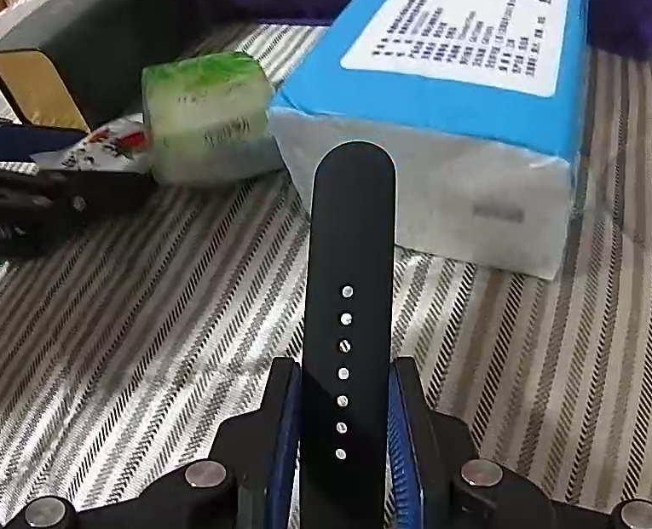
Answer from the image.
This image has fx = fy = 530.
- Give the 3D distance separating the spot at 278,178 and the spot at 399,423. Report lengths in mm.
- around 140 mm
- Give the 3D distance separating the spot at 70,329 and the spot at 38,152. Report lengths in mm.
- around 101 mm
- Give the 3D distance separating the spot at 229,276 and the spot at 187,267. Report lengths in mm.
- around 20 mm
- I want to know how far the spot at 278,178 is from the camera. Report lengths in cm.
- around 21.6 cm
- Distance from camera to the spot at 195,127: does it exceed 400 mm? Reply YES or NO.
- NO
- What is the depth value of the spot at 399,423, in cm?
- around 9.8 cm
